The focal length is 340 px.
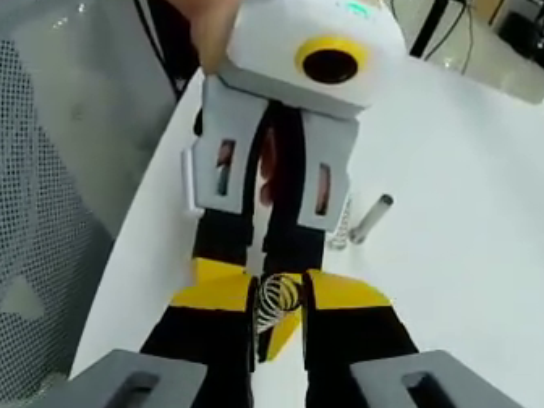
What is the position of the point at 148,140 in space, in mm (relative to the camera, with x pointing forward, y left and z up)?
(319, 122, 60)

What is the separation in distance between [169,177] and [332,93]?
0.629 ft

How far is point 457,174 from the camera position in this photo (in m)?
0.392

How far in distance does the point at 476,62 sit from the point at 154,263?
11.566 ft

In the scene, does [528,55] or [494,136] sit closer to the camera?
[494,136]

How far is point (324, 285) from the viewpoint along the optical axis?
10.2 cm

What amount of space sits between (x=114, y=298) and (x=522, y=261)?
41.6 centimetres

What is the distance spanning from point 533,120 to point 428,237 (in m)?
0.506

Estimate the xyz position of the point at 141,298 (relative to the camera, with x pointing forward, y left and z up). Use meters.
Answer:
(0.225, 0.090, -0.070)

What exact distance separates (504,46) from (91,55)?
499.7 cm

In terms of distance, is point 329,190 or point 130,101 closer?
point 329,190

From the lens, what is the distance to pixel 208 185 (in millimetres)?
148

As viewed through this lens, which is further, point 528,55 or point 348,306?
point 528,55

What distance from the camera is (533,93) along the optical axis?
9.120 feet

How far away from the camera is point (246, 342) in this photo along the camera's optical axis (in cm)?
8.2

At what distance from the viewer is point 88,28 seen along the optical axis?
0.721 ft

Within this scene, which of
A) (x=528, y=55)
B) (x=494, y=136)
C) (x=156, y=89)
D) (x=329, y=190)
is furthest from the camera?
(x=528, y=55)

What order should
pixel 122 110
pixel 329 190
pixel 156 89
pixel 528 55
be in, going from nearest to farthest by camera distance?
pixel 329 190, pixel 122 110, pixel 156 89, pixel 528 55

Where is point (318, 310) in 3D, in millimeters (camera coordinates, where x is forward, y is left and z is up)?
(89, -12, -29)

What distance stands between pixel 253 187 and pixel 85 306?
7.49 inches

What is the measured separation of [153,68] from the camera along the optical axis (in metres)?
0.305

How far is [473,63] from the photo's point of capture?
2681 millimetres

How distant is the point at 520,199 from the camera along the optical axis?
39.4 cm
